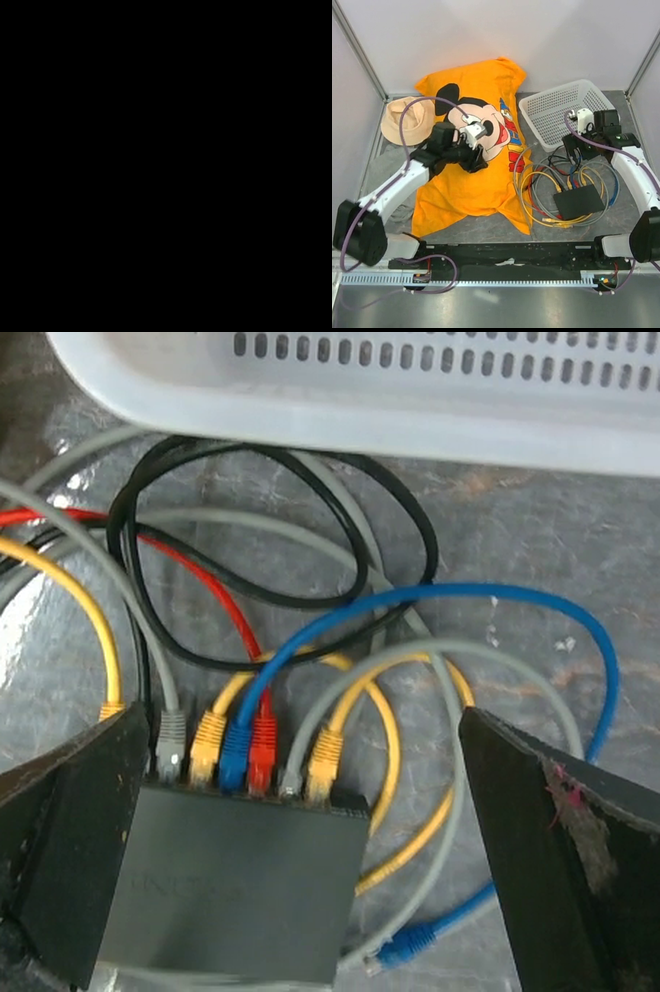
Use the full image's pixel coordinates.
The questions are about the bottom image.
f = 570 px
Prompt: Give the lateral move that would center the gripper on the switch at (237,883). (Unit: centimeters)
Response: left: 3.4

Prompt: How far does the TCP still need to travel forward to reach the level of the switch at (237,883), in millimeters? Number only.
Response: 11

